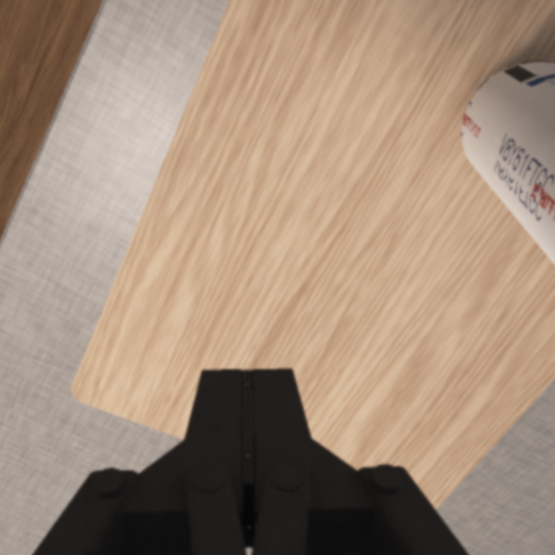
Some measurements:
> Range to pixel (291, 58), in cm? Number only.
25.6
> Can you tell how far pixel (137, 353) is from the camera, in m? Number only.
0.333
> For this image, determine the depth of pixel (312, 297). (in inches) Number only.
12.4
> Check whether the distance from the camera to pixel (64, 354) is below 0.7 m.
Yes
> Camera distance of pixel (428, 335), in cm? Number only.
32.7
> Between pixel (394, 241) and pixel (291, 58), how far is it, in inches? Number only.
4.0
